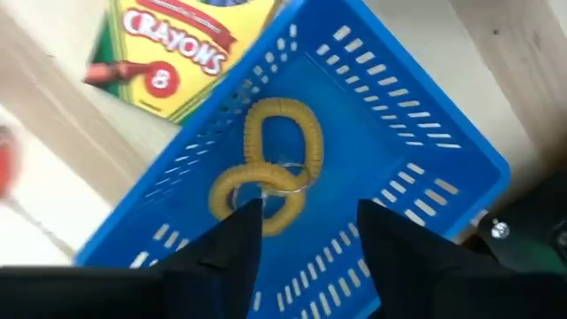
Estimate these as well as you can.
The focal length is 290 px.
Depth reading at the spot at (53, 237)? 17.1 cm.
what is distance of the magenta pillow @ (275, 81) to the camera Not in the image.
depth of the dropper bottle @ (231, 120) Not found.
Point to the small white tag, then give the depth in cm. No small white tag visible.
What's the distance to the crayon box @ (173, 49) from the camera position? 14.2 cm.
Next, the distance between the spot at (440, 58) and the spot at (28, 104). 22.7 cm.
